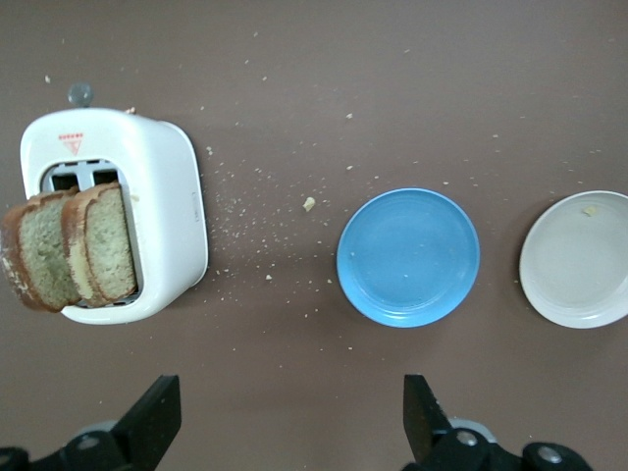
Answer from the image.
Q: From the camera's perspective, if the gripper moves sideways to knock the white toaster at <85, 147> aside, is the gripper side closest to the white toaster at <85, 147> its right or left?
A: left
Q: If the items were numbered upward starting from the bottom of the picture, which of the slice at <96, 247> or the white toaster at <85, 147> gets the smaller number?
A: the slice
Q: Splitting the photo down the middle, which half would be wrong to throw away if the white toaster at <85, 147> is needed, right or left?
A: left
